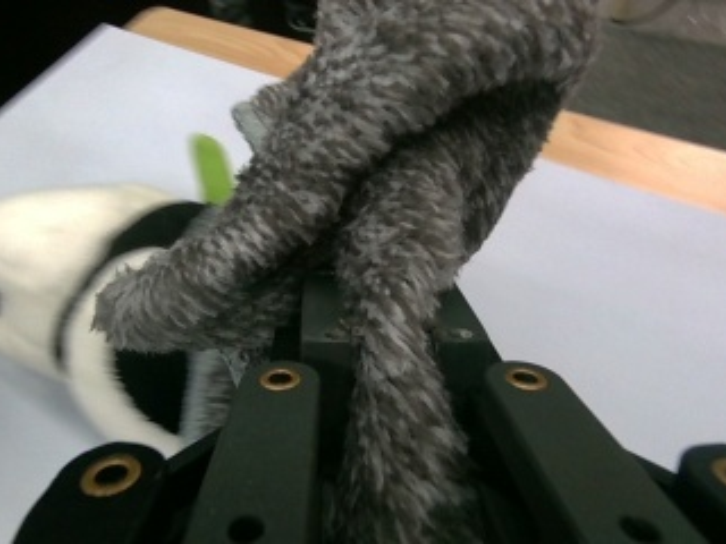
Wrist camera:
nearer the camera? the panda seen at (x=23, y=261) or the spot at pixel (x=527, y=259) the panda seen at (x=23, y=261)
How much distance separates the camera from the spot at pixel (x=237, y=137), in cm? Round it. around 43 cm
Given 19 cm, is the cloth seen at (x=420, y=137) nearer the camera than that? yes
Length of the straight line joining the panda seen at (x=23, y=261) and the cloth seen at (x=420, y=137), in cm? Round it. around 23 cm
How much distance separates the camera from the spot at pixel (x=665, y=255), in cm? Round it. around 31 cm
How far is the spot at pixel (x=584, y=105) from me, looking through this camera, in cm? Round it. around 128 cm
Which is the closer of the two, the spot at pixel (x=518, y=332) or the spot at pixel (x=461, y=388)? the spot at pixel (x=461, y=388)
